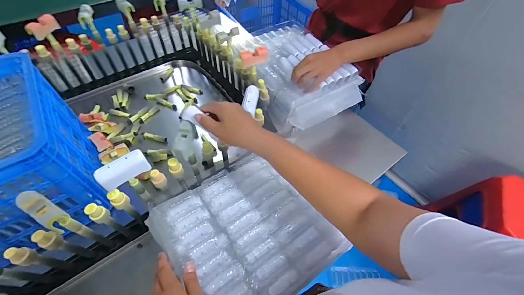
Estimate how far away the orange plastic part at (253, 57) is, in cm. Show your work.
Endpoints: (241, 60), (268, 52)
Actual size ≈ 7.2 cm
Size in the image = sqrt((268 - 241)^2 + (60 - 52)^2) = 28 px
Focal length ≈ 240 px
Depth = focal length * actual size / size in the image = 240 * 7.2 / 28 = 61.7 cm
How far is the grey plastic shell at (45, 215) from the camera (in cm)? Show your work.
Endpoints: (16, 196), (64, 232)
Actual size ≈ 8.8 cm
Size in the image = sqrt((64 - 16)^2 + (232 - 196)^2) = 60 px
Depth = focal length * actual size / size in the image = 240 * 8.8 / 60 = 35.2 cm
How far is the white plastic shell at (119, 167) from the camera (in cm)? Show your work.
Endpoints: (98, 183), (145, 157)
Actual size ≈ 9.0 cm
Size in the image = sqrt((145 - 98)^2 + (183 - 157)^2) = 54 px
Depth = focal length * actual size / size in the image = 240 * 9.0 / 54 = 40.0 cm
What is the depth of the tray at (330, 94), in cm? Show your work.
Endpoints: (288, 21), (321, 122)
Actual size ≈ 35.6 cm
Size in the image = sqrt((321 - 288)^2 + (122 - 21)^2) = 106 px
Depth = focal length * actual size / size in the image = 240 * 35.6 / 106 = 80.6 cm
